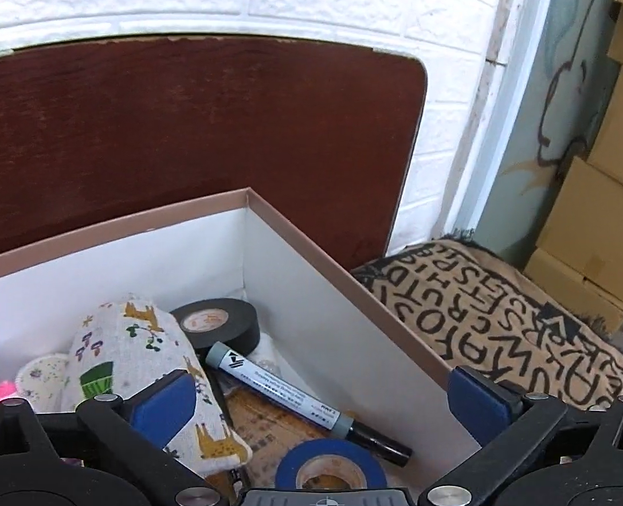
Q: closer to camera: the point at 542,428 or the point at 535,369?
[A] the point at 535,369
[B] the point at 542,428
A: [B] the point at 542,428
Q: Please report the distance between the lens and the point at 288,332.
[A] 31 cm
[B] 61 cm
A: [A] 31 cm
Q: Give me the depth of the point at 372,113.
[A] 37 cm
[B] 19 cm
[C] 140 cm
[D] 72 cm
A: [A] 37 cm
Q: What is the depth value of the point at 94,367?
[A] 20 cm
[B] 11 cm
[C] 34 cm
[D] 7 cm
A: [A] 20 cm
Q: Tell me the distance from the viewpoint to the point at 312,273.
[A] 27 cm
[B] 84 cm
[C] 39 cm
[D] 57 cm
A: [A] 27 cm
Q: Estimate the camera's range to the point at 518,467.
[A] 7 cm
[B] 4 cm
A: [A] 7 cm
